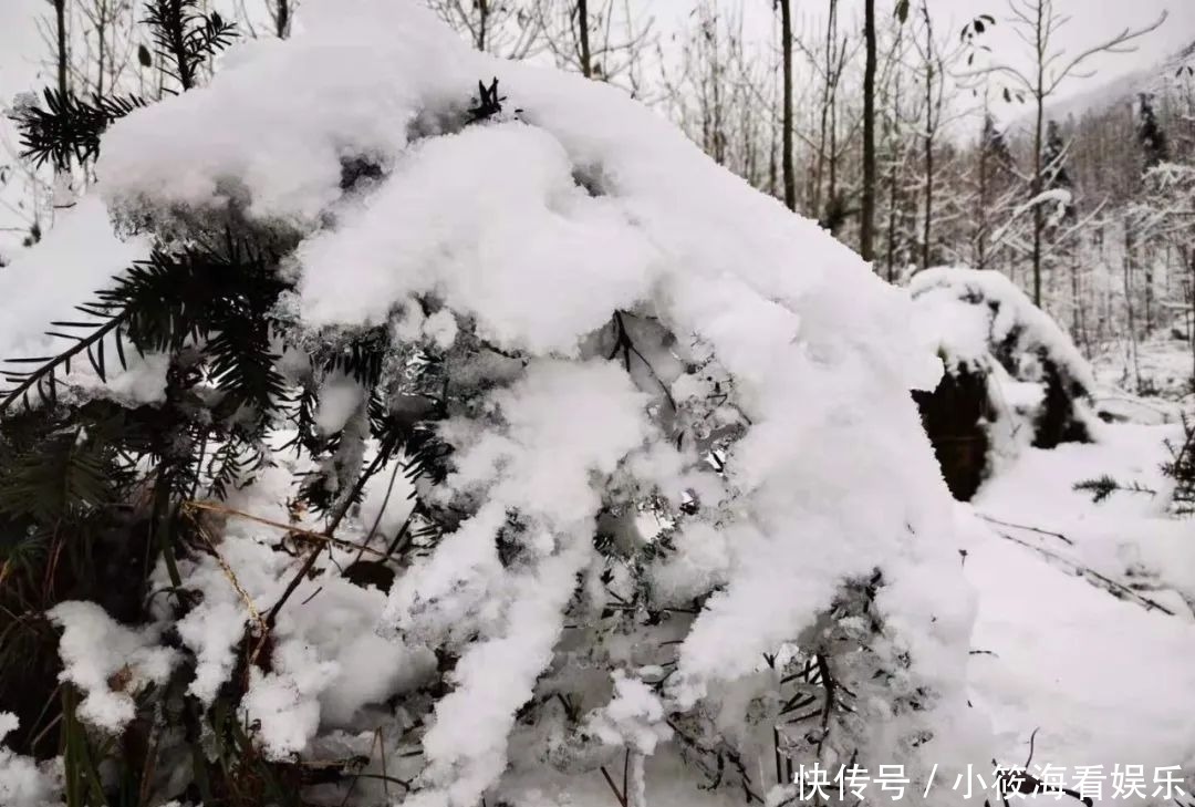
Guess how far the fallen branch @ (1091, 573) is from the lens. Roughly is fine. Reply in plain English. It's about 2.1 m away.
